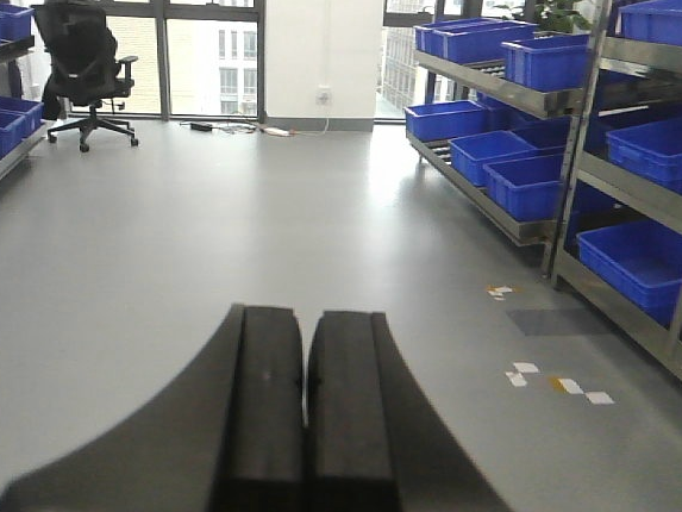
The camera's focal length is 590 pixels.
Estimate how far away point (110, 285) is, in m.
2.18
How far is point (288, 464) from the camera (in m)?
0.07
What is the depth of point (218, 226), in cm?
273.9
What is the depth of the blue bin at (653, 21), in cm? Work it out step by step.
Actual size: about 12.6 cm
Opposite edges: (653, 0), (653, 42)
Size in the image = 42 - 0 = 42 px
Depth = focal length * actual size / size in the image = 590 * 12.6 / 42 = 177.0 cm
